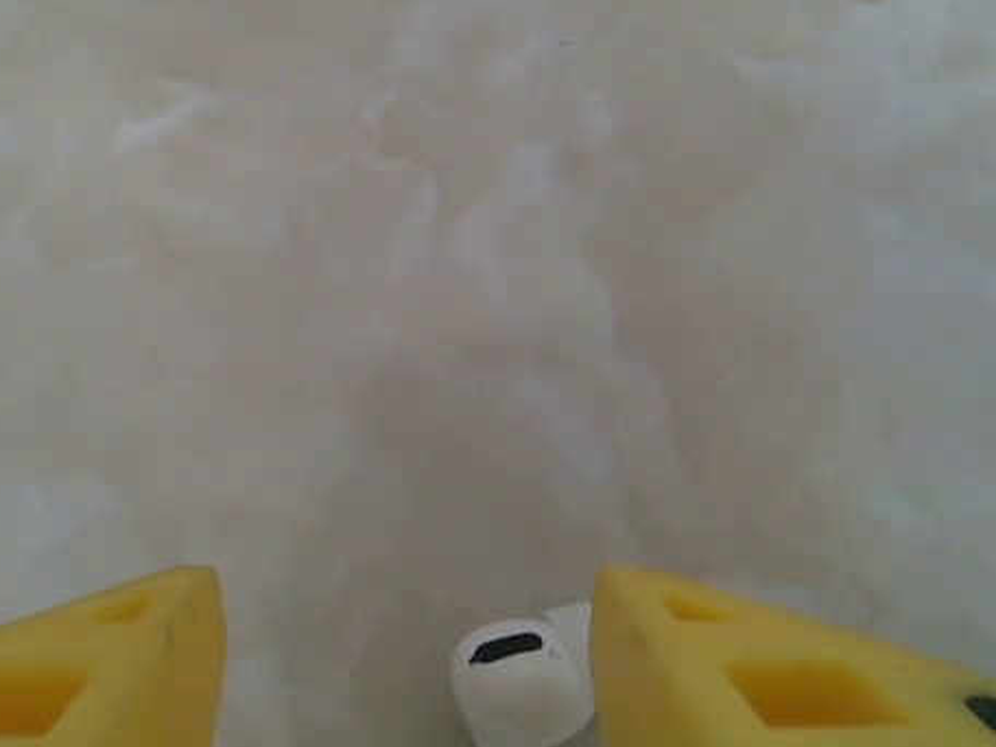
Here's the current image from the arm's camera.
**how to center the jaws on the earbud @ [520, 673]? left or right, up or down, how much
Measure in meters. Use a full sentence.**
Lining the jaws up with the earbud @ [520, 673] requires a translation of 0.014 m to the right and 0.017 m down.

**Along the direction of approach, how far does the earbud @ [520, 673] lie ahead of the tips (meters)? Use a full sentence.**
The along-axis distance from the fingertips to the earbud @ [520, 673] works out to 0.006 m.

